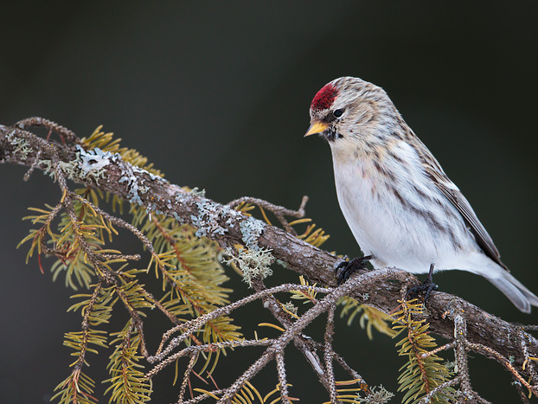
Is the breadth of the bird smaller than 2.6 centimeters? Write 1 for yes and 0 for no. 0
